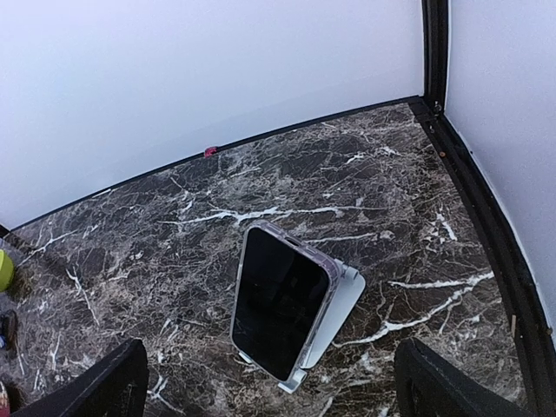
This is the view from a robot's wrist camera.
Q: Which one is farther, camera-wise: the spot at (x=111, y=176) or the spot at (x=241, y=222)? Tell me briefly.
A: Probably the spot at (x=111, y=176).
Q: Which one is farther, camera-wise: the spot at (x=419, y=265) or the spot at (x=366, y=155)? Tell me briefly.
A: Probably the spot at (x=366, y=155).
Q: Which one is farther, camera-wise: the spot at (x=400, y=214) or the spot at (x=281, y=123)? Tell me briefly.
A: Probably the spot at (x=281, y=123).
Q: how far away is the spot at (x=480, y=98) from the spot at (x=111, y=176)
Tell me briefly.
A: I'd say 67.1 cm.
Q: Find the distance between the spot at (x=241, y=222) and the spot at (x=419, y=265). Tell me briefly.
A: roughly 22.6 cm
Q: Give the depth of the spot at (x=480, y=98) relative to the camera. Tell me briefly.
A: Roughly 31.2 cm from the viewpoint.
